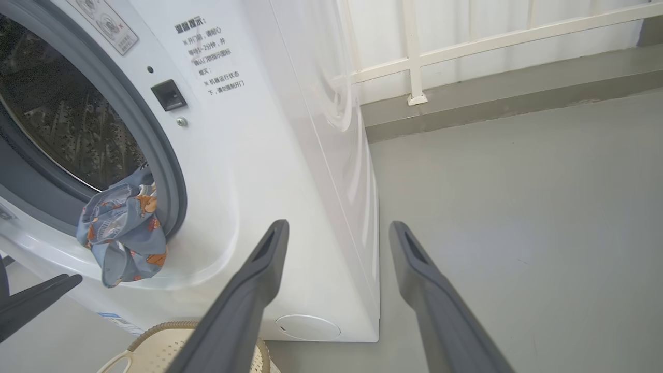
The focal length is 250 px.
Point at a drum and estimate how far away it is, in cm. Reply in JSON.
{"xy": [62, 129], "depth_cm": 37.8}
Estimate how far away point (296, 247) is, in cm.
24.4
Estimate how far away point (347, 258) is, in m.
0.26
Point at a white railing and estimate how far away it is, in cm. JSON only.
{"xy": [414, 57], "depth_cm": 70.1}
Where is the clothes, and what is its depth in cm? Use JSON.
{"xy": [121, 233], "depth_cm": 25.6}
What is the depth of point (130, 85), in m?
0.18
